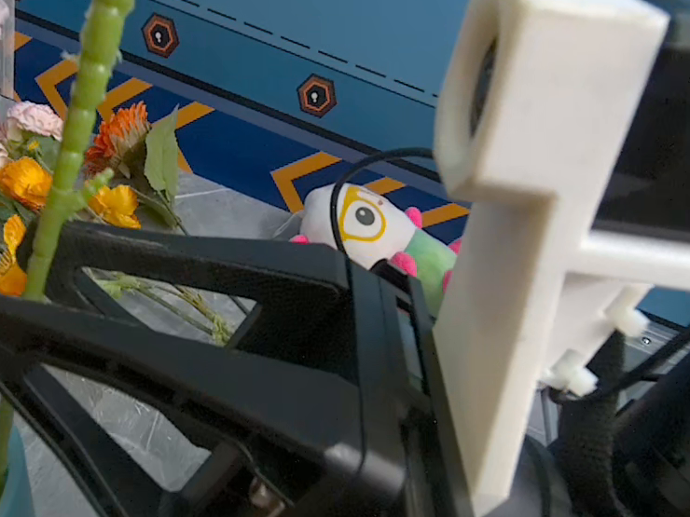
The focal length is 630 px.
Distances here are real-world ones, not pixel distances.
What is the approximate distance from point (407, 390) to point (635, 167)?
0.058 meters

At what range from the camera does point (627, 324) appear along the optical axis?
0.448 feet

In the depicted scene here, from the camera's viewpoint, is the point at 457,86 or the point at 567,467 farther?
the point at 567,467

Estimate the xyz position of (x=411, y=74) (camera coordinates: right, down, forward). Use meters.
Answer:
(0.062, -0.183, 0.732)

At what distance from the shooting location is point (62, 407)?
12.6cm

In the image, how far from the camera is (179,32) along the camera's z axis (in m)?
0.735

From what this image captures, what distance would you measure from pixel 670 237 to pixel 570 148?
23mm

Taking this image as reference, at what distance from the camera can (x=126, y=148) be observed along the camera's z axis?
63.2 centimetres

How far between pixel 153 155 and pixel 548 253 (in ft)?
1.926

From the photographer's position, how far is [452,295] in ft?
0.494

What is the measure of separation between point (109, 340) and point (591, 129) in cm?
8.7

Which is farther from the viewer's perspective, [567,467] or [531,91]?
[567,467]

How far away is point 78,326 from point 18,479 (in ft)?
0.278

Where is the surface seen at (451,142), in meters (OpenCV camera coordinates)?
(0.017, -0.018, 0.117)

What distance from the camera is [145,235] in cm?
14.8

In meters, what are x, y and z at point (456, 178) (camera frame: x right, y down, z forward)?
(0.017, -0.012, 0.112)

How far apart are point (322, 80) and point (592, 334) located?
64.5 centimetres

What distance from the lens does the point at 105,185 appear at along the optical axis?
61.5cm

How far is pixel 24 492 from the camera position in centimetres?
17.1

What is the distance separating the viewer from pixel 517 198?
10.9cm
